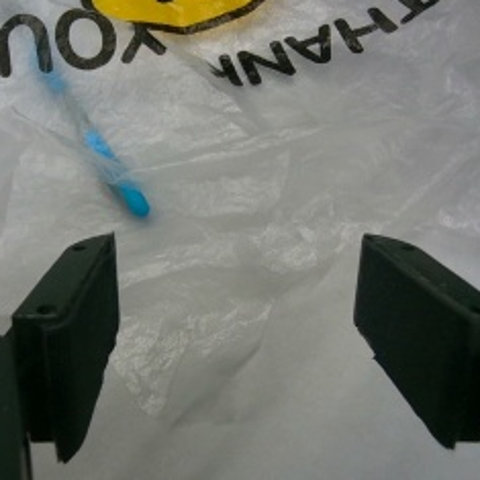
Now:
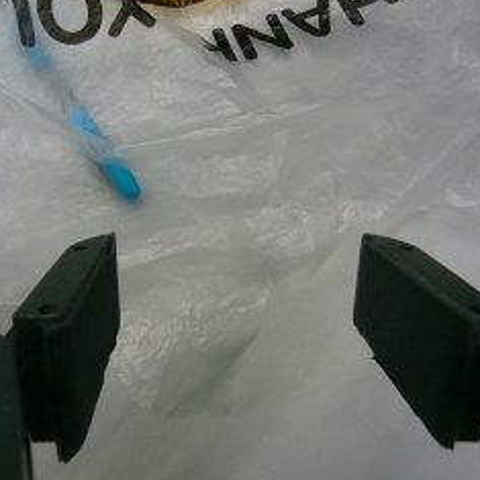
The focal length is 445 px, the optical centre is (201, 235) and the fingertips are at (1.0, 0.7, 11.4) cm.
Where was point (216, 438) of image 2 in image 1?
[219, 445]
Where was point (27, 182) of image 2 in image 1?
[42, 200]
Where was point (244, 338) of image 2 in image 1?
[246, 350]
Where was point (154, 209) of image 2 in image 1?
[163, 227]
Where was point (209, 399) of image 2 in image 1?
[214, 408]
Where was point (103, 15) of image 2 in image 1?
[116, 43]
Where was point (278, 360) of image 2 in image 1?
[280, 372]
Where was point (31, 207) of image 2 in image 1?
[46, 223]
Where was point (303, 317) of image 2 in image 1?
[303, 331]
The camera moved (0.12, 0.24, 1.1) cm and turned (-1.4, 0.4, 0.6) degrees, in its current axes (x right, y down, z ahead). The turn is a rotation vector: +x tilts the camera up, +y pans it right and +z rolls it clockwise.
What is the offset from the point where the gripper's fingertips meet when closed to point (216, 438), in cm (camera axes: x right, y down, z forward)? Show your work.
Match in image 1: (219, 445)
Lens distortion: small
Corrected for the turn = (219, 445) rotated by (1.4, -0.4, -0.6) degrees = (218, 432)
Parallax in y = 432 − 438 = -6 px, too small to triangulate
Depth ≈ 13.4 cm
Right of the camera = (x − centre x) × depth ÷ focal length = (216 − 201) × 13.4 ÷ 445 = 0.5 cm
Down from the camera = (y − centre y) × depth ÷ focal length = (438 − 235) × 13.4 ÷ 445 = 6.1 cm
Offset = (right, down, depth) − fingertips = (0.5, 6.1, 13.4) − (1.0, 0.7, 11.4) = (-0.5, 5.4, 2.0) cm
Is that point where the fingertips would close? no
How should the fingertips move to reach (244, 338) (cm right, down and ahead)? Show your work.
Match in image 1: (246, 350)
Lens distortion: small
Corrected for the turn = (246, 350) rotated by (1.4, -0.4, -0.6) degrees = (244, 338)
Parallax in x = 244 − 244 = 0 px, too small to triangulate
Depth ≈ 14.8 cm
Right of the camera = (x − centre x) × depth ÷ focal length = (244 − 201) × 14.8 ÷ 445 = 1.4 cm
Down from the camera = (y − centre y) × depth ÷ focal length = (338 − 235) × 14.8 ÷ 445 = 3.4 cm
Offset = (right, down, depth) − fingertips = (1.4, 3.4, 14.8) − (1.0, 0.7, 11.4) = (0.4, 2.7, 3.4) cm
Is that point where the fingertips would close? no
